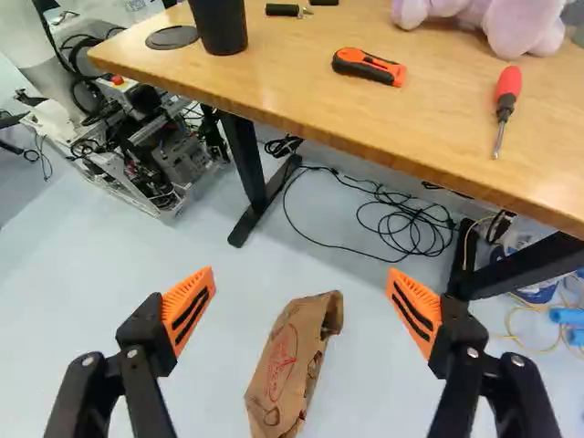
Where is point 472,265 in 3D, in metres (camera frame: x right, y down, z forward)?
(0.689, 0.155, 0.861)

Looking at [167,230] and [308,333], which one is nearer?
[308,333]

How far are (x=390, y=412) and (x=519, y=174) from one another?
785mm

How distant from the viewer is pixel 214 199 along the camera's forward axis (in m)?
1.06

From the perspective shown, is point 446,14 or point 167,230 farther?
point 167,230

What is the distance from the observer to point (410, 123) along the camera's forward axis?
25.1cm

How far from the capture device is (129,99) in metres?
0.62

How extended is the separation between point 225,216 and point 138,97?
52.5 centimetres

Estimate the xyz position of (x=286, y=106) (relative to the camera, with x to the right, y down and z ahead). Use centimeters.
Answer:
(-1.7, -14.9, 26.7)

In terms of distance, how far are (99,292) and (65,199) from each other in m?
0.60

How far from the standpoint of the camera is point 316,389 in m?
0.70

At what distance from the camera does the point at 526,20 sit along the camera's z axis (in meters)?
0.28

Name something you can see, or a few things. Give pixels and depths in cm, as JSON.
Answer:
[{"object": "orange-and-black knife", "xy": [370, 68], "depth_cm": 28.8}, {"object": "light wooden counter", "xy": [273, 74], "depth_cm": 30.0}, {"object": "brown paper bag", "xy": [287, 369], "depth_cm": 52.2}]

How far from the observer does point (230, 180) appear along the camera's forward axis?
1.12 metres

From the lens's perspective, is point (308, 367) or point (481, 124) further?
point (308, 367)

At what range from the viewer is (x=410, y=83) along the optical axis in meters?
0.29

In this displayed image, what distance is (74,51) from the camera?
62.5 centimetres

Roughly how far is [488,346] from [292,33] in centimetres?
109.8
